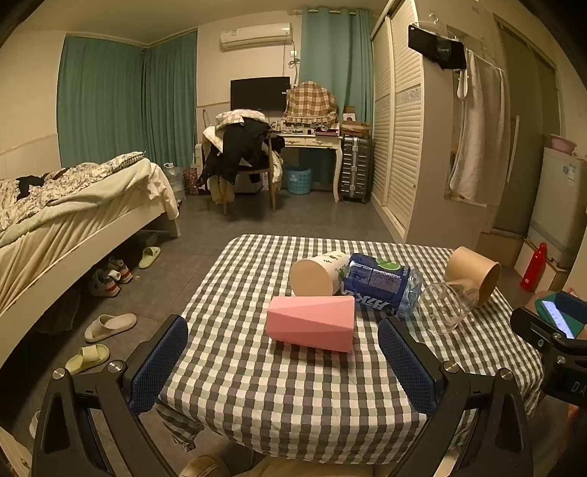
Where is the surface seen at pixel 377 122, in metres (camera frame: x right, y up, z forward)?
(0.936, 1.288, 2.216)

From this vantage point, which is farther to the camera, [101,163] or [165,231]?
[101,163]

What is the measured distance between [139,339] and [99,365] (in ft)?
0.784

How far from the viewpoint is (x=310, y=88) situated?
7.533ft

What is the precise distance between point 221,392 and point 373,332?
0.660 ft

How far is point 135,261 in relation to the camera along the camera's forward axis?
131.0 cm

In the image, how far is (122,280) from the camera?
3.507ft

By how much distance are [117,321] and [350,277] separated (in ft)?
3.475

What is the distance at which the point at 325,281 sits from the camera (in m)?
0.296

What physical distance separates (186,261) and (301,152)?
1.905m

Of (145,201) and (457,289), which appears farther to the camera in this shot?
(145,201)

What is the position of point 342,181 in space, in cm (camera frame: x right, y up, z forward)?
(52.5, 61.5, 241.5)

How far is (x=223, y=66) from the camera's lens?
7.605 feet

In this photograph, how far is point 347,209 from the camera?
2.277 m

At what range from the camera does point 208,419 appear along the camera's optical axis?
0.549ft

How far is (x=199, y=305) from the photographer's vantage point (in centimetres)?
30.5

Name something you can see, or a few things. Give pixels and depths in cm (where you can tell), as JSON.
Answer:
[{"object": "pink faceted cup", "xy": [310, 323], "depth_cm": 23.0}, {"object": "white paper cup", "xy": [315, 274], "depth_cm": 30.3}, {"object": "brown paper cup", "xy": [474, 274], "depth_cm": 29.1}, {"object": "blue plastic cup", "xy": [381, 284], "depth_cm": 28.6}, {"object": "bed", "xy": [64, 204]}, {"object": "clear glass", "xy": [447, 304]}]
